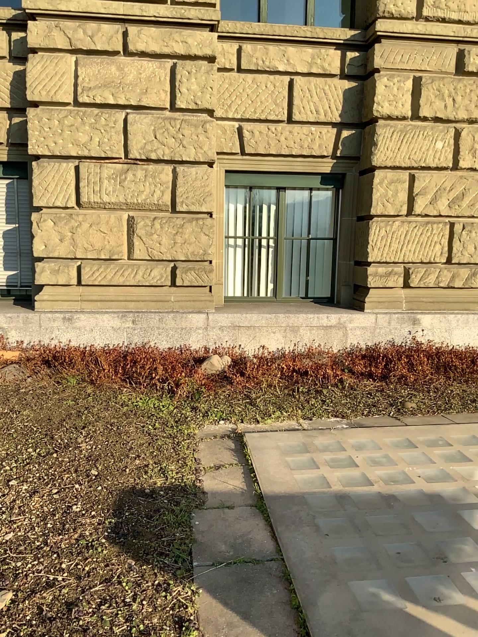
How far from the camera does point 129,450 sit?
11.3 ft

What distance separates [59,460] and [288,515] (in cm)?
147

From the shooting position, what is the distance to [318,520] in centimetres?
263

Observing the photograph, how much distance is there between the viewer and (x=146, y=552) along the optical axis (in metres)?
2.36

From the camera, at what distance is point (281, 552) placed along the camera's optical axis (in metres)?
2.37

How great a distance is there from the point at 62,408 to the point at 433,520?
9.24ft

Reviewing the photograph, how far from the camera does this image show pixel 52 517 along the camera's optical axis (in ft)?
8.54

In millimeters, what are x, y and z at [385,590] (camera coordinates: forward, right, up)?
(2107, 590, -1111)

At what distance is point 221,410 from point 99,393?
108 cm

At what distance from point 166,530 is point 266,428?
1570 millimetres

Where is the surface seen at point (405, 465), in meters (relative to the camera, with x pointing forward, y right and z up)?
(3.25, 1.03, -0.95)

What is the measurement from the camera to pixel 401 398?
455 centimetres

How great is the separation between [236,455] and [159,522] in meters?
0.97

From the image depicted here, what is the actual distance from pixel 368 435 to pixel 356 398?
0.78 metres

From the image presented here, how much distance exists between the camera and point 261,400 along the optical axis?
453 cm

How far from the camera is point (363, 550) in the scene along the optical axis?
2.38 m

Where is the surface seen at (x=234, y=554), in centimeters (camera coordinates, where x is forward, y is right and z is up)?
(237, -2, -109)

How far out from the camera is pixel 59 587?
6.89ft
